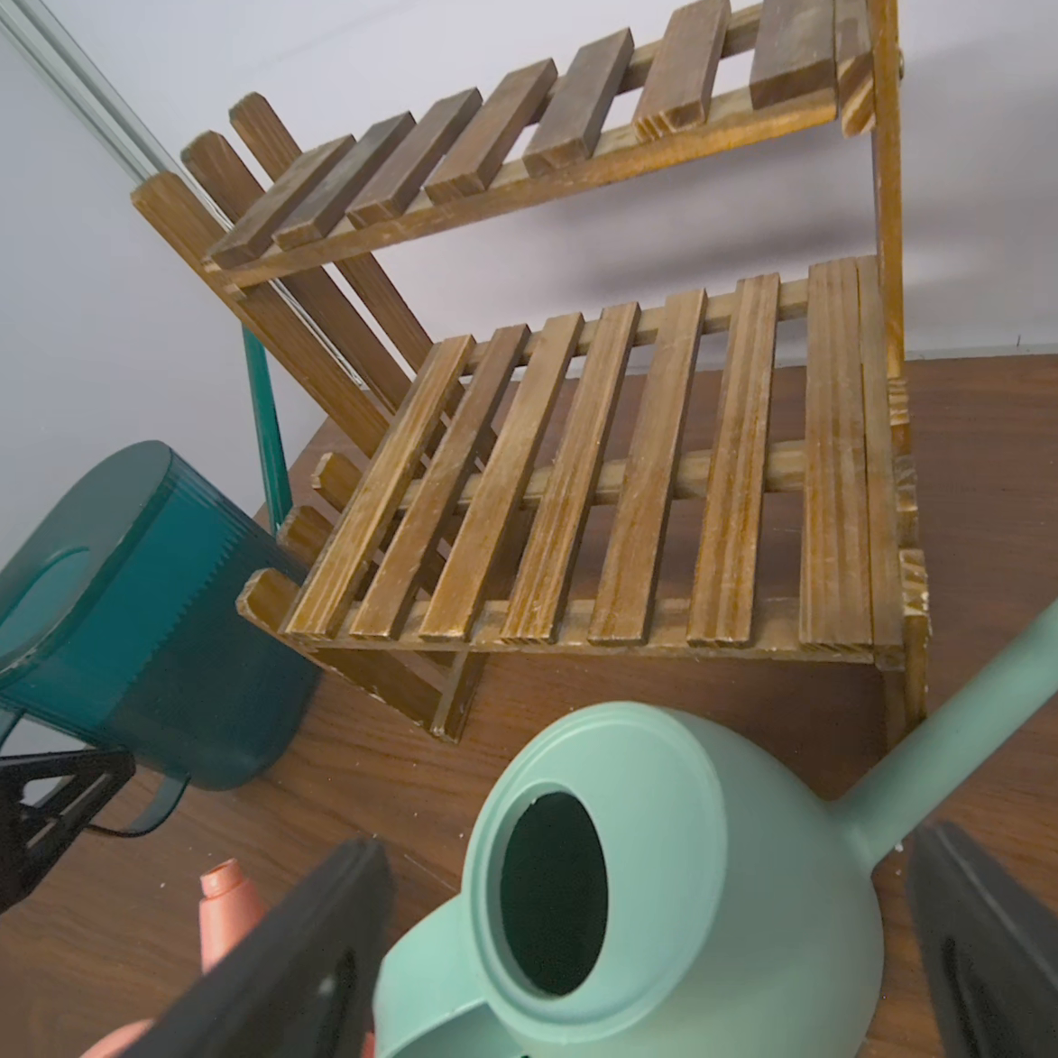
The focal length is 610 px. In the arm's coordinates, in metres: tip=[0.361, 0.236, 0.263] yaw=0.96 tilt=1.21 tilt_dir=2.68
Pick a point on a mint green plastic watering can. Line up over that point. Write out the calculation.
Mint green plastic watering can: pixel (664, 920)
Spot straight below the gripper: (765, 962)
Error right in the picture ~ -0.019 m
Error up in the picture ~ 0.006 m
Picture right, in the arm's axes = (cos(yaw), sin(yaw)) = (cos(0.96), sin(0.96)) = (0.574, 0.819)
Picture up, in the arm's axes = (-sin(yaw), cos(yaw)) = (-0.819, 0.574)
Move = error right * picture right + error up * picture up = -0.019 * (0.574, 0.819) + 0.006 * (-0.819, 0.574) = (-0.016, -0.012) m
Goal = tip + move = (0.361, 0.236) + (-0.016, -0.012) = (0.345, 0.224) m
Length of the move = sqrt((-0.016)**2 + (-0.012)**2) = 0.02000 m
Lined up before the move (within 0.02 m)? 0.02000 >= 0.02, so no
